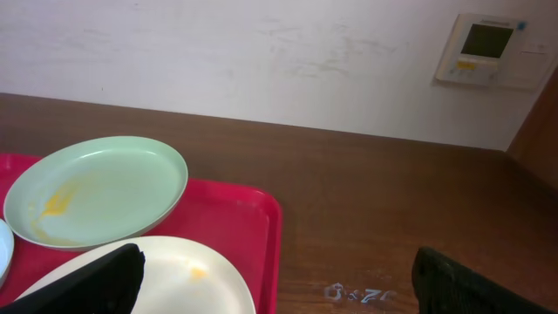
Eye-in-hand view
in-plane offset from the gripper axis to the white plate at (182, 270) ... left 3.6 in, down 5.5 in
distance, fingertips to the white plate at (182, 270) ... 8.3 in
